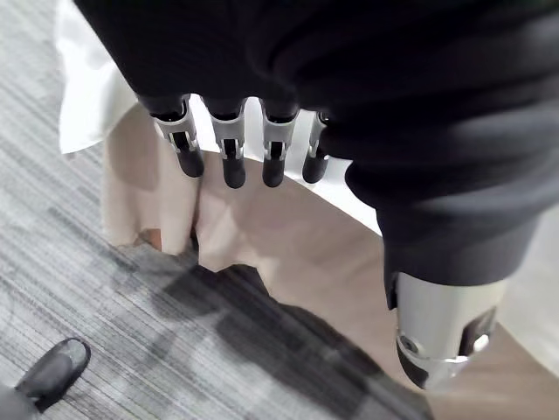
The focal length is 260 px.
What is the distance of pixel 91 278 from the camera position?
1.760ft

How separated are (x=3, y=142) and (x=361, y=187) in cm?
80.2

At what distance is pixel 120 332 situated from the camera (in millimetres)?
525

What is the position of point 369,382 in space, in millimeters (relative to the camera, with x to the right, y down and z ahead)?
(206, 403, 654)

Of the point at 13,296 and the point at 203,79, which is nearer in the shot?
the point at 203,79

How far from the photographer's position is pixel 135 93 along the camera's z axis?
0.088 metres

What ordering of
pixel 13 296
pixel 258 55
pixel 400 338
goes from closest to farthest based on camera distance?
pixel 258 55 < pixel 400 338 < pixel 13 296

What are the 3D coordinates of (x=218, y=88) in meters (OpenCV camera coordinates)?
(-0.020, -0.039, 0.079)

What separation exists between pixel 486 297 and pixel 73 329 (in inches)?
25.97

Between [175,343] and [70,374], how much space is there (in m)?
0.182

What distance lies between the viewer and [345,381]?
63.5 cm

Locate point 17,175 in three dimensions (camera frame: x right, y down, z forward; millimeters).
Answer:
(-558, -91, 545)

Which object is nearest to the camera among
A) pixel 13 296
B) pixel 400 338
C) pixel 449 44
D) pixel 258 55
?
pixel 449 44

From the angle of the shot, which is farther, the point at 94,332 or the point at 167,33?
the point at 94,332

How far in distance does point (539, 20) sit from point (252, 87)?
0.062 metres

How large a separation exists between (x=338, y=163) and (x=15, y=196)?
0.682 metres

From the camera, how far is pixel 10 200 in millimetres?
527

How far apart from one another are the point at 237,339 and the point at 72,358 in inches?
11.94

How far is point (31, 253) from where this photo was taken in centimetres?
51.6

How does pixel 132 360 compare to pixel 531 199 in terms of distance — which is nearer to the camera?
pixel 531 199

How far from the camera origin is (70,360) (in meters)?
0.487

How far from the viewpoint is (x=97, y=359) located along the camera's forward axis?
50.2cm

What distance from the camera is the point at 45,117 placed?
23.46 inches
